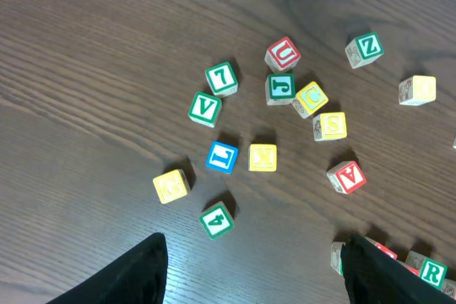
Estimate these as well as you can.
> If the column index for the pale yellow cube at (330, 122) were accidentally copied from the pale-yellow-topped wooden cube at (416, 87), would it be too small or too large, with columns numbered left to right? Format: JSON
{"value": "too large"}
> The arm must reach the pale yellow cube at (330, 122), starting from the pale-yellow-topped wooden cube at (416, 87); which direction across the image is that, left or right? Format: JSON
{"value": "left"}
